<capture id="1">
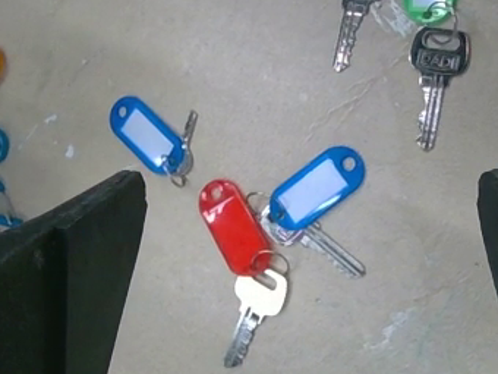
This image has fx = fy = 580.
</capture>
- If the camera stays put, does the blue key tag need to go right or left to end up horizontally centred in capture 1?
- Left
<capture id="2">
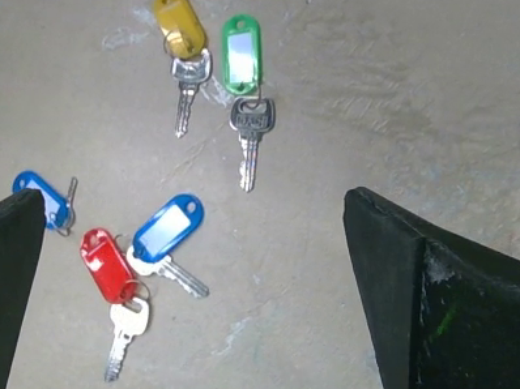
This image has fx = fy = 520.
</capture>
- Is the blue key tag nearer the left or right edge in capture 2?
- Left
